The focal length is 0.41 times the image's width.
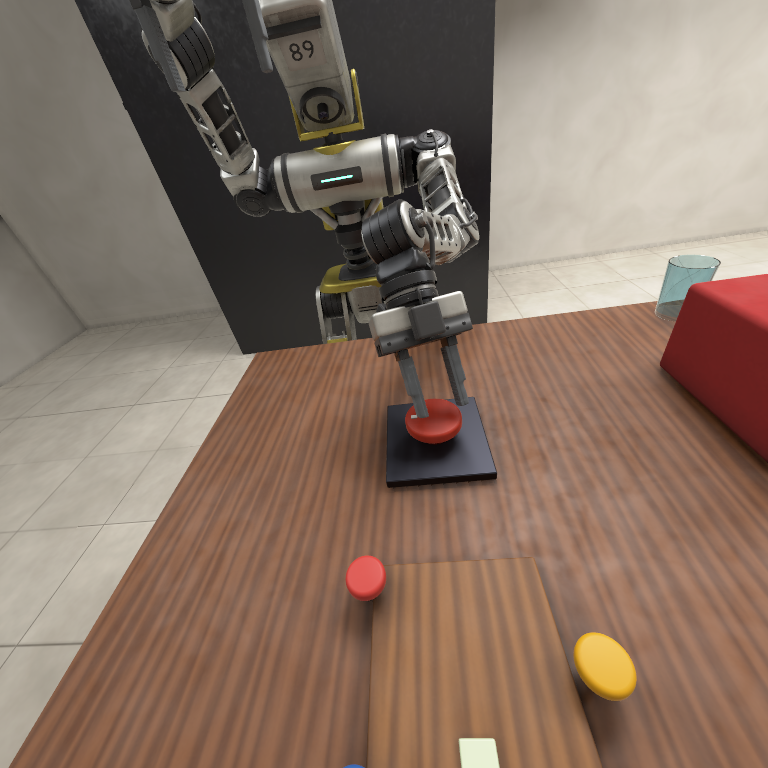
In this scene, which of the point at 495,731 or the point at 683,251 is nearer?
the point at 495,731

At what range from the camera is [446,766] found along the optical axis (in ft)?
0.729

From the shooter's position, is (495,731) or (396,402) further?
(396,402)

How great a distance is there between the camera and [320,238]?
2.117 meters

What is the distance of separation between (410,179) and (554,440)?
71.2 cm

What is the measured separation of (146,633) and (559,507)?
42.7cm

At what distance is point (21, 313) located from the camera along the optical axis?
10.109 feet

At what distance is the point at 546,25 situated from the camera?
7.352ft

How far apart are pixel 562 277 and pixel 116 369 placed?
375.1 cm

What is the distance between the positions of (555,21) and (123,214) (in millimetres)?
3582

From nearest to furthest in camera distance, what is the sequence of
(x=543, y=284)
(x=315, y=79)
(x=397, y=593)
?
(x=397, y=593) → (x=315, y=79) → (x=543, y=284)

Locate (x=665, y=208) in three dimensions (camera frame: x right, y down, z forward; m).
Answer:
(2.362, -1.472, 2.870)

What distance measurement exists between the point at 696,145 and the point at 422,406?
370.4 centimetres

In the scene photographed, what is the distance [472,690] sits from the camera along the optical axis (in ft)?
0.818

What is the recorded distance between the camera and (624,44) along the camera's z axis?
7.503ft

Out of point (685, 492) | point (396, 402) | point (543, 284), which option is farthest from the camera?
point (543, 284)

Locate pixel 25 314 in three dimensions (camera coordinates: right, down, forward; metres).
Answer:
(-3.261, -0.632, 3.112)

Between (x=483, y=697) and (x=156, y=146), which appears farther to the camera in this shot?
(x=156, y=146)

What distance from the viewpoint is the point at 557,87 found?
2.424 metres

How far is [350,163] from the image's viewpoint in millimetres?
774

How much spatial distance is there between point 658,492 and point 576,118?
3207 mm

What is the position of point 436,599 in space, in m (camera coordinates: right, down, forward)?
(0.046, 0.189, 0.300)

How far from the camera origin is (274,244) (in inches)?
84.42
